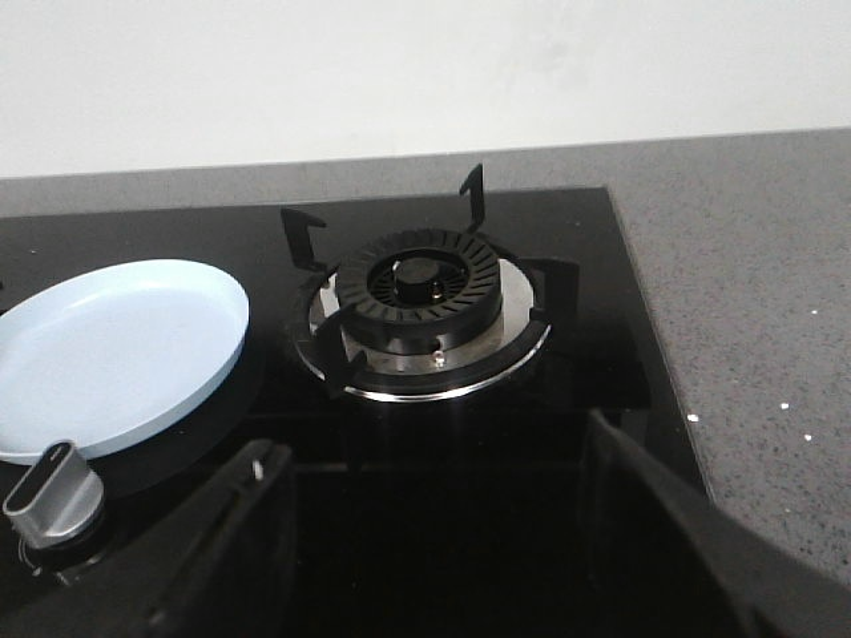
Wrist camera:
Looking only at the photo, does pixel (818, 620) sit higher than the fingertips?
no
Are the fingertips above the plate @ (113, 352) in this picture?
no
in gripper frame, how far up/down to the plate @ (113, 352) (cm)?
down 11.2
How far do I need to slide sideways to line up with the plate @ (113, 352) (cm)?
left 20.8
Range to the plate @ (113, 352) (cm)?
43.4
